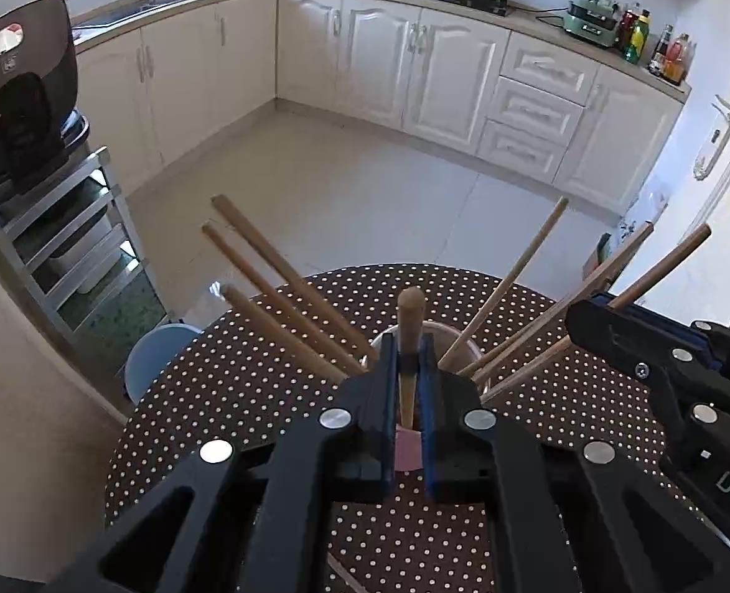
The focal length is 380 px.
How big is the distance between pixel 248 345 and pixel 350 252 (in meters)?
1.02

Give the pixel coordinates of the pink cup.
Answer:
(407, 450)

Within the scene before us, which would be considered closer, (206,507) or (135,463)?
(206,507)

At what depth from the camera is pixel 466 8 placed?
1202 millimetres

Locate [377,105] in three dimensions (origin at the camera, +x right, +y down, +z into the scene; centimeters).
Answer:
(4.7, -94.4, 174.3)

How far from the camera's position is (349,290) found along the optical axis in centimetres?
39.4

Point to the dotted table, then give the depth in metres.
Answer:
(255,375), 0.333 metres

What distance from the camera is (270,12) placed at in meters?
1.51

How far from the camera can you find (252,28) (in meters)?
1.48

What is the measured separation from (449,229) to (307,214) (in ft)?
1.82

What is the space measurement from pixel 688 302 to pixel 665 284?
9.9 cm

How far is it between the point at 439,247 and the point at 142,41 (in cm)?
140.7

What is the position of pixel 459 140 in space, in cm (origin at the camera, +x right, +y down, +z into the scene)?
(44.4, -74.1, 168.2)

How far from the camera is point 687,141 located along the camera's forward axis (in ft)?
2.94

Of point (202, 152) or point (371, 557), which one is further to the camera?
point (202, 152)

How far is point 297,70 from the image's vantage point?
1.78 meters

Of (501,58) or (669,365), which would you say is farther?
(501,58)

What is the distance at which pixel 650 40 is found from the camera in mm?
1068

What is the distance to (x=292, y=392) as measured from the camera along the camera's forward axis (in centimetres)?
32.5
